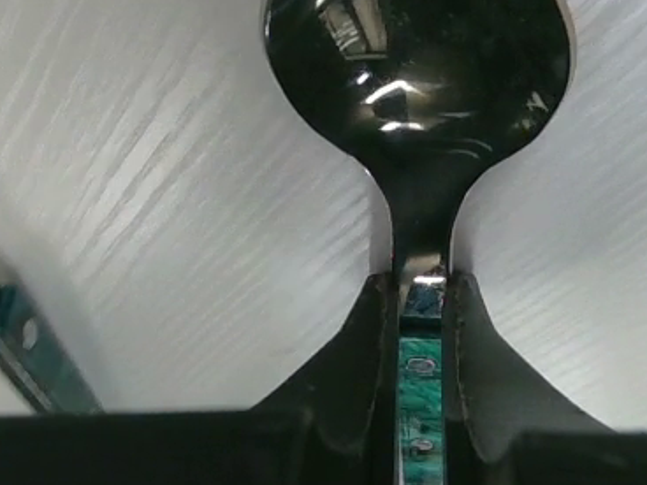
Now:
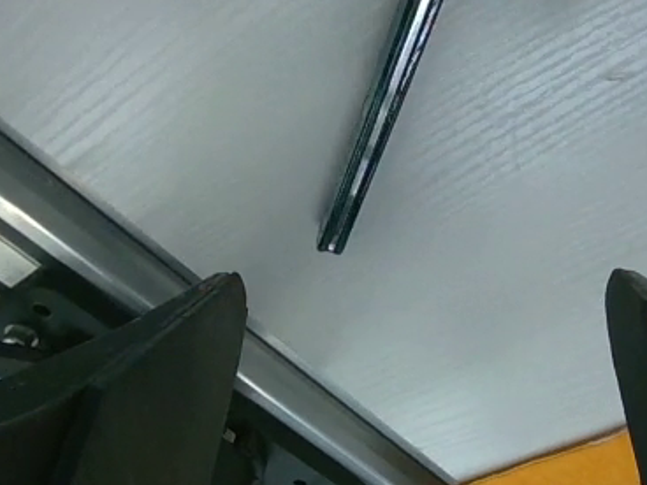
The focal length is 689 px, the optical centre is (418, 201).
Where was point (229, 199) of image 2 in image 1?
hidden
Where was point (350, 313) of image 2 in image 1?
out of view
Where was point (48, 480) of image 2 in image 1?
on the gripper
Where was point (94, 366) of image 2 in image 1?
on the gripper
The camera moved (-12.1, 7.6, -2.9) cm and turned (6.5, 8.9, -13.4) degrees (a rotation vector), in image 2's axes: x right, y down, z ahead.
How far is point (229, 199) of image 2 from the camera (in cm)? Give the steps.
Same point in image 1: hidden, so can't triangulate
Depth ~ 22.6 cm
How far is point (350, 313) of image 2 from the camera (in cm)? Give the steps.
Same point in image 1: out of view, so can't triangulate
Depth ~ 25.6 cm
